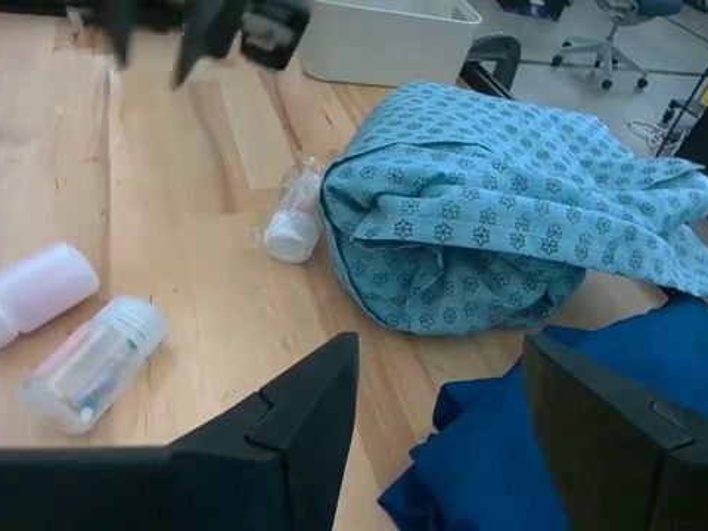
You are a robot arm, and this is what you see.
> If the light blue patterned cloth at column 488, row 198 were dragged vertically to the bottom of the photo, would the bottom-right quarter contain it?
yes
> Moving the dark blue cloth at column 475, row 486 away from the photo's centre by pushing: which side is the pusher on, left or right?
left
